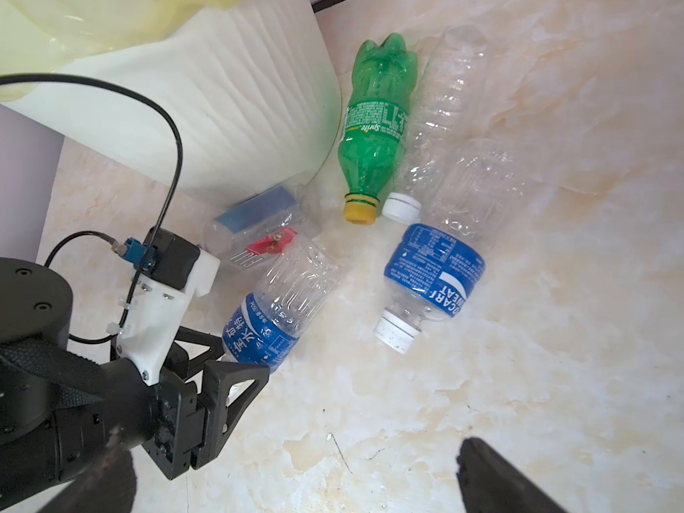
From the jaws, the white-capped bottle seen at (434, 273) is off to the right as seen in the photo.
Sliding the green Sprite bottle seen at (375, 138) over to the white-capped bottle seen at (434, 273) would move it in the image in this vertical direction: down.
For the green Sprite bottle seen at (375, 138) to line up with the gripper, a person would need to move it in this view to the left.
